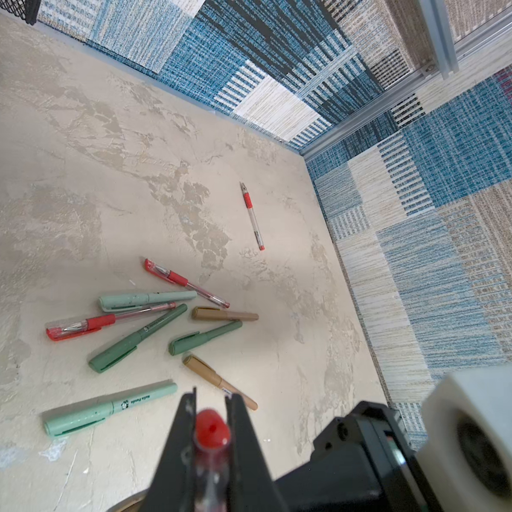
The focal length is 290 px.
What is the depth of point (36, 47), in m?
0.370
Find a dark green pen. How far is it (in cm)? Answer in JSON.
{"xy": [123, 347], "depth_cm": 30.5}
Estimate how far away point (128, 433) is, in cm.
29.1
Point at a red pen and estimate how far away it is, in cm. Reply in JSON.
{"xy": [151, 267], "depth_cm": 37.0}
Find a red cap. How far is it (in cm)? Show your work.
Location: (211, 427)
Edges: (212, 409), (212, 449)
Size in pixels = 449 - 409 = 40 px
Real size: about 1.0 cm
Depth = focal length * real size / size in pixels = 290 * 1.0 / 40 = 7.2 cm
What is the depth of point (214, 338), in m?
0.409
